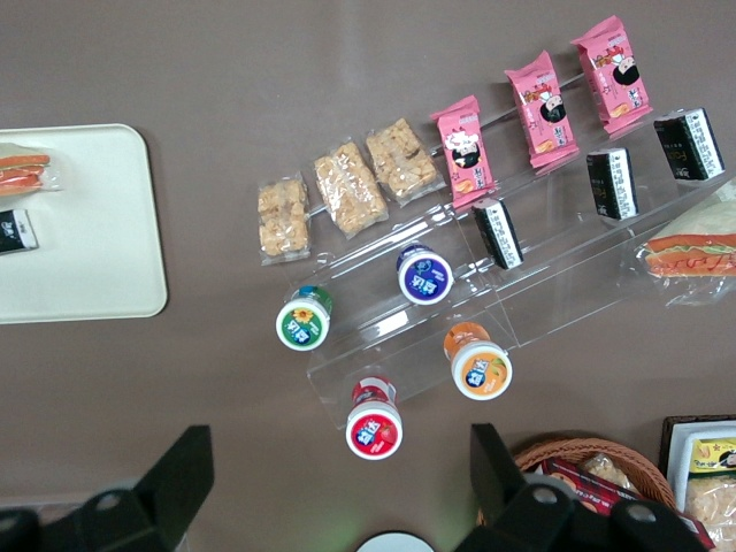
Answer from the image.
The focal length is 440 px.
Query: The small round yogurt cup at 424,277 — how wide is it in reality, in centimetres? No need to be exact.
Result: 6
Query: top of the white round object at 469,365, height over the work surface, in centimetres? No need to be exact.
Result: 23
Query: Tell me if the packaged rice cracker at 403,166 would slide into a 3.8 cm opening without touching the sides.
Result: no
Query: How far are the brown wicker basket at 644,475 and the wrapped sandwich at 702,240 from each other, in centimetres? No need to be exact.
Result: 40
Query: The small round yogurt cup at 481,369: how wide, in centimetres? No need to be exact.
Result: 5
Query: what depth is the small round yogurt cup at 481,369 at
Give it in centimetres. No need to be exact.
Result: 41
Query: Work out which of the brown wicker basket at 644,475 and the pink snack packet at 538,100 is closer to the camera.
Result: pink snack packet
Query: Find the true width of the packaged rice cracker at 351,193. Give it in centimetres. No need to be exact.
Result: 7
